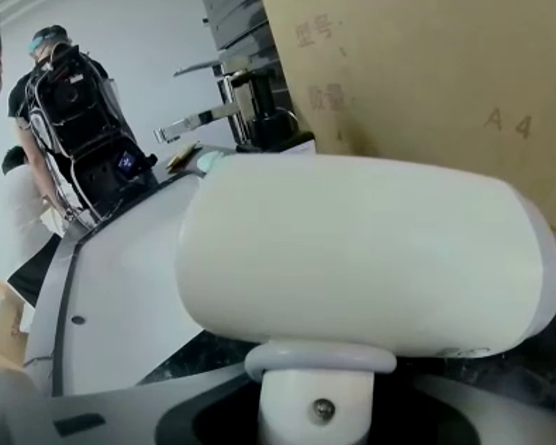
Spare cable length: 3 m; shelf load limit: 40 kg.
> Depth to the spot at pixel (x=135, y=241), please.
It's roughly 17.6 in from the lens.
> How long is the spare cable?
3 m
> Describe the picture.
A large white rounded object on a short post fills the foreground, with a brown carton behind it and people standing by a white table at the left.
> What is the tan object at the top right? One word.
Box
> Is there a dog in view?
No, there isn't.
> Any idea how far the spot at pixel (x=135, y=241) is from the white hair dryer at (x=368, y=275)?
About 20.5 in.
